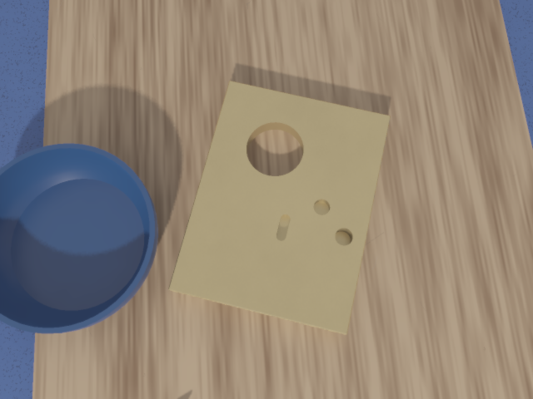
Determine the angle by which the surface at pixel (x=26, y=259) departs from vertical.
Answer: around 90 deg
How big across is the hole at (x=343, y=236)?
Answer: around 0.010 metres
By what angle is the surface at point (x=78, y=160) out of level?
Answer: around 72 deg
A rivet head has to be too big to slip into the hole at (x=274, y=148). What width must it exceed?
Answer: around 0.033 metres
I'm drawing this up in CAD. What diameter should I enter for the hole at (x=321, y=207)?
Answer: around 0.009 metres
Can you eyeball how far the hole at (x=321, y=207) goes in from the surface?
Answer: around 0.005 metres
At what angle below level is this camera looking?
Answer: around 75 deg
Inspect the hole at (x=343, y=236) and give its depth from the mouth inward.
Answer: around 0.009 metres
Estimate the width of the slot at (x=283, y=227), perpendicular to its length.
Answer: around 0.005 metres
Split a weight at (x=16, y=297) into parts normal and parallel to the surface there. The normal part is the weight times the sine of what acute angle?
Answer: around 34 deg
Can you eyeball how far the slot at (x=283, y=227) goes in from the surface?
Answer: around 0.006 metres
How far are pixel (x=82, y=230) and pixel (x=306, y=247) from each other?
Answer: around 0.125 metres
